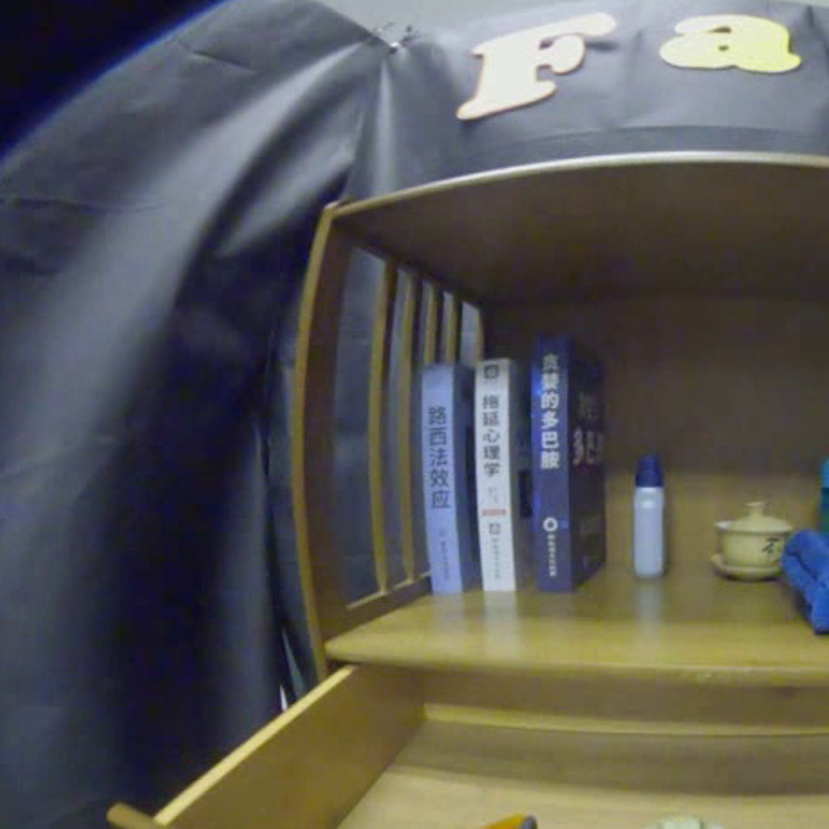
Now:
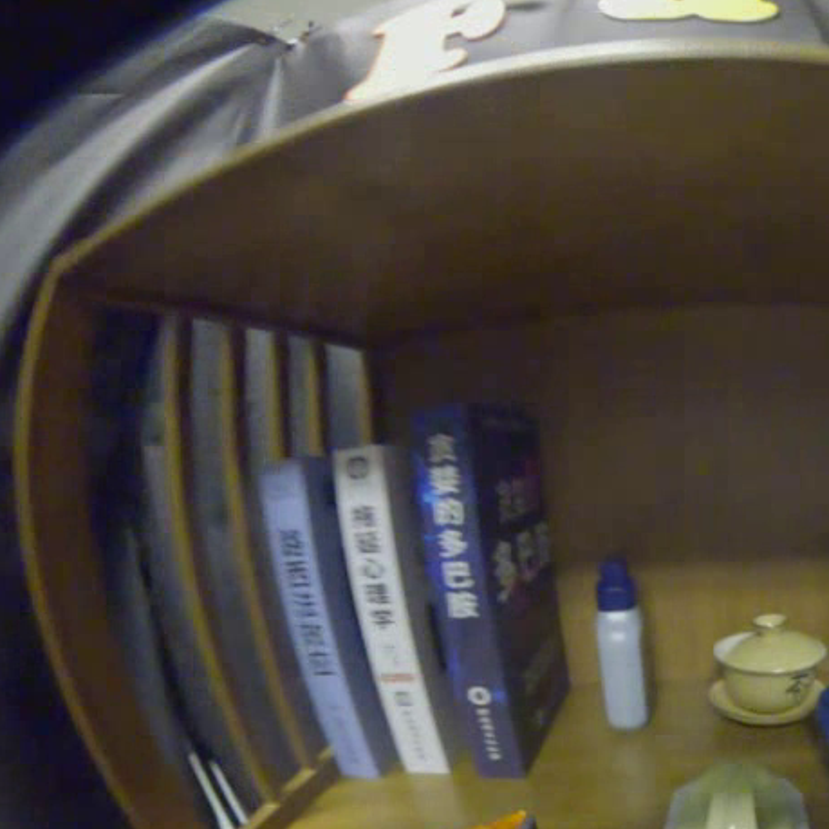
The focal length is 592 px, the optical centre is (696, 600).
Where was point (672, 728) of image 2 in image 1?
[681, 578]
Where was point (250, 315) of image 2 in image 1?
[425, 270]
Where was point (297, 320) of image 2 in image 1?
[449, 280]
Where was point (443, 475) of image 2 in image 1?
[549, 378]
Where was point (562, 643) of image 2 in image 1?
[605, 514]
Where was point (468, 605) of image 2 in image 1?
[554, 460]
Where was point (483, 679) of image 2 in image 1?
[555, 513]
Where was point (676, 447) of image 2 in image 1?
[699, 390]
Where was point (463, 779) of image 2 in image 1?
[524, 594]
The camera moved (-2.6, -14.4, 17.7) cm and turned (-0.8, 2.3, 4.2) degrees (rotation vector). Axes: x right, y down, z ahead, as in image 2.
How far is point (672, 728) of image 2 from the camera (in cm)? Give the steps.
Same point in image 1: (681, 578)
Lens distortion: too large to triangulate
Depth by eye ≈ 43.0 cm
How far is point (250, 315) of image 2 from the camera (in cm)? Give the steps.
Same point in image 1: (425, 270)
Lens distortion: too large to triangulate
Depth by eye ≈ 25.1 cm
